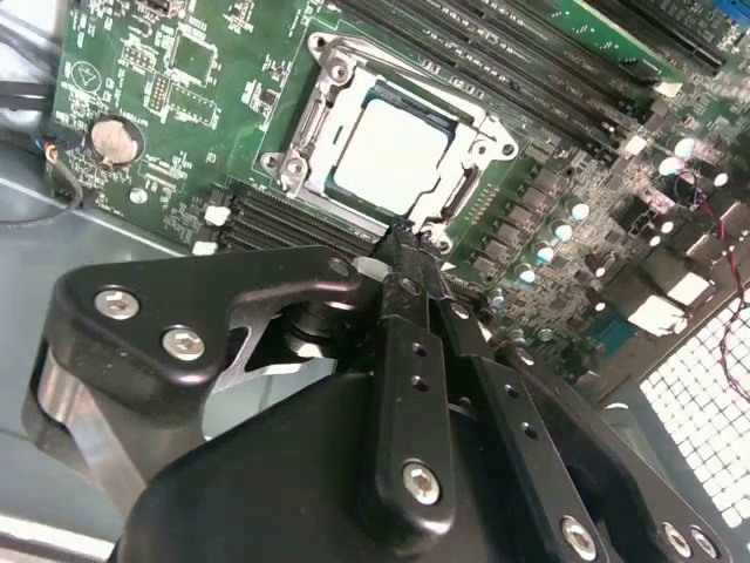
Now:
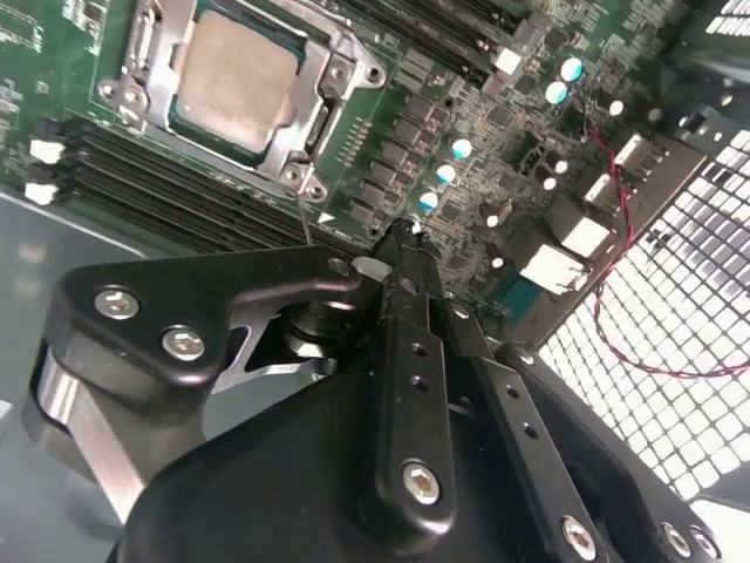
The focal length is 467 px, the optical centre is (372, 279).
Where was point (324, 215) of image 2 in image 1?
[446, 264]
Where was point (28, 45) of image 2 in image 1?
[206, 123]
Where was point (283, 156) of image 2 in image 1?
[422, 217]
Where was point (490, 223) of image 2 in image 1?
[598, 273]
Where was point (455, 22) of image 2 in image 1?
[584, 107]
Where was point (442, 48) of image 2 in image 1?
[570, 128]
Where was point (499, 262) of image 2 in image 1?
[602, 306]
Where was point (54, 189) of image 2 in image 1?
[216, 245]
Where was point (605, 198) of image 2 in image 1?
[705, 253]
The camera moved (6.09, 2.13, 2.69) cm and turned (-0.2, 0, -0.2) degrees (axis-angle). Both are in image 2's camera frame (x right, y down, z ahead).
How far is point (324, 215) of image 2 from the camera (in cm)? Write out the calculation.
Same point in image 1: (446, 264)
Lens distortion: small
With the camera's turn undone = (446, 264) rotated by (0.2, 0, 0.2) degrees = (446, 263)
Disparity in x = 446 - 324 = 122 px
Pixels from centre = 446 - 372 = 74 px
Depth = (focal length × move right - pixels from centre × move ahead) / disparity = (467 × 6.09 - 74 × 2.69) / 122 = (2844.03 - 199.06) / 122 = 2644.97 / 122 = 21.7 cm
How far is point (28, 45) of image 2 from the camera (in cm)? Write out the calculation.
Same point in image 1: (206, 123)
Lens distortion: small
With the camera's turn undone = (206, 123) rotated by (0.2, 0, 0.2) degrees = (206, 121)
Disparity in x = 206 - 28 = 178 px
Pixels from centre = 206 - 372 = -166 px
Depth = (focal length × move right - pixels from centre × move ahead) / disparity = (467 × 6.09 - (-166) × 2.69) / 178 = (2844.03 - (-446.54)) / 178 = 3290.57 / 178 = 18.5 cm
